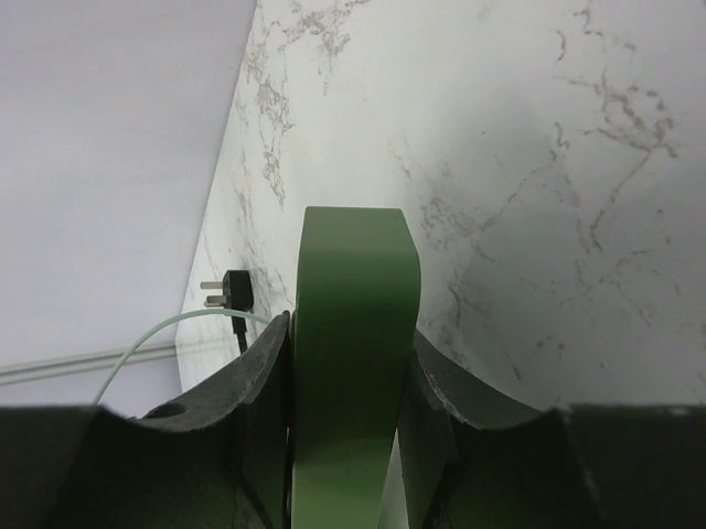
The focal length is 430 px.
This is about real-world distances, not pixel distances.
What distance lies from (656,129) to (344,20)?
0.150m

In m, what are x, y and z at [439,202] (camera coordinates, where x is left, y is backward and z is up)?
(-0.030, -0.148, 0.022)

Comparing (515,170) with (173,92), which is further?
(173,92)

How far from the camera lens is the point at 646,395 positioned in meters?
0.094

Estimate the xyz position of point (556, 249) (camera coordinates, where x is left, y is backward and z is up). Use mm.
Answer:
(-53, -110, 4)

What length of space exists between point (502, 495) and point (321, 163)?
197mm

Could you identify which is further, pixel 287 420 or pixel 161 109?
pixel 161 109

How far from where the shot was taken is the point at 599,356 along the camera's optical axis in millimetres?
102

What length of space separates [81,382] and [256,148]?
78.0 cm

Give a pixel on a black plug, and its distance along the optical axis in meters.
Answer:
[230, 291], 0.361 meters

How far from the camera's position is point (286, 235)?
0.919ft

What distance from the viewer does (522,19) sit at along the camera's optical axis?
11.3 cm

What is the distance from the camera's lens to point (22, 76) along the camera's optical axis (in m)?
0.295

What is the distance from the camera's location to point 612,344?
9.9 centimetres

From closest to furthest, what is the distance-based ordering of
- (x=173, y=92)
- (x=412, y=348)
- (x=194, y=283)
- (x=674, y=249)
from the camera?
(x=674, y=249) → (x=412, y=348) → (x=173, y=92) → (x=194, y=283)

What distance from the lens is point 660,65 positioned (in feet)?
0.284

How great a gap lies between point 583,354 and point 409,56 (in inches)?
4.53

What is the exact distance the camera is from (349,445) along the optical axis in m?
0.120
